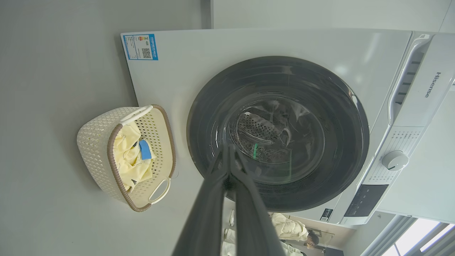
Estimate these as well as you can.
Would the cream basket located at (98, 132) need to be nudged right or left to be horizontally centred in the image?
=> right
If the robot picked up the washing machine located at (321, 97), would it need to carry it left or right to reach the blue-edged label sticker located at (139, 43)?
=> left
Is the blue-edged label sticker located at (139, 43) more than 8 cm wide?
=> no
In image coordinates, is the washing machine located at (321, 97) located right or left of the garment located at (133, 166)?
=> right
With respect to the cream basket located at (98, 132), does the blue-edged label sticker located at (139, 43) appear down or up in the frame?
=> up
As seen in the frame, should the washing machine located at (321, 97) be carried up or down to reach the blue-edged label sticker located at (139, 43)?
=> up
